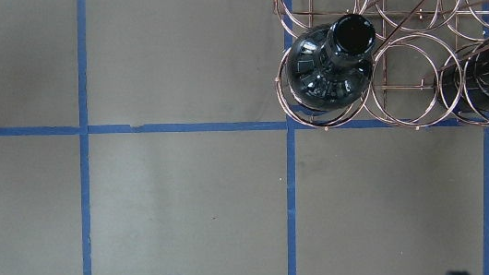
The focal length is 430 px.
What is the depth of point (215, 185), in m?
0.51
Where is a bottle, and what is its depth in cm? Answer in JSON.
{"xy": [329, 58], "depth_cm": 28.5}
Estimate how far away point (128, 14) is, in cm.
50.0
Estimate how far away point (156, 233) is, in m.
0.51
